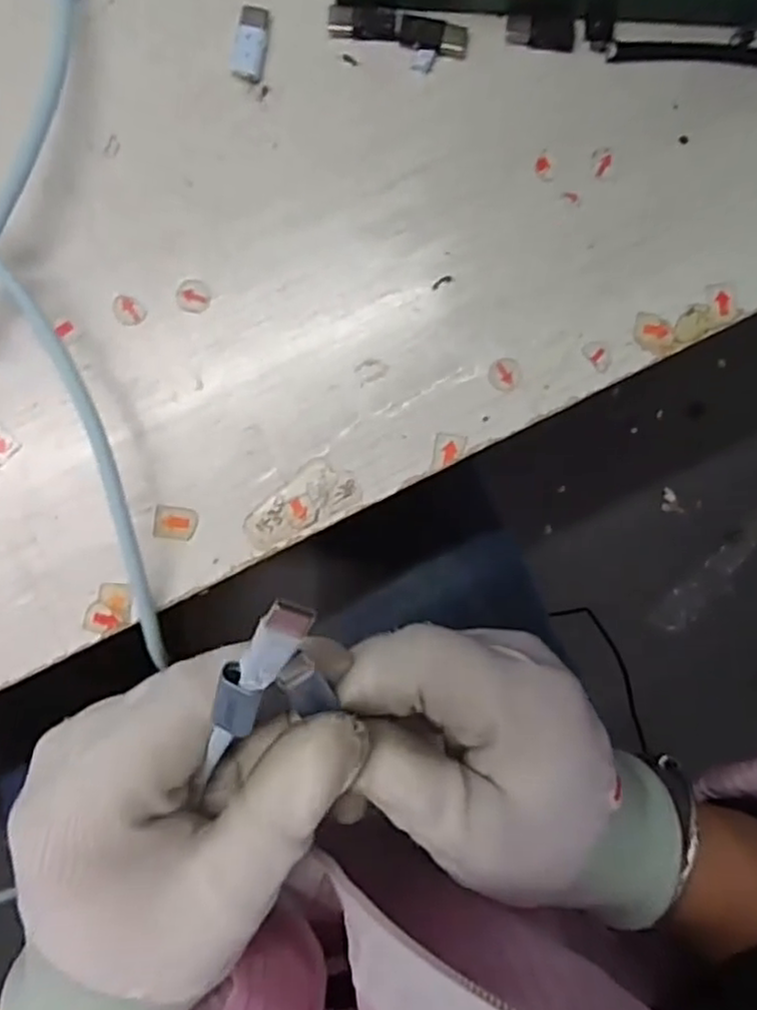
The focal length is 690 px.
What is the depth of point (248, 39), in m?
0.197
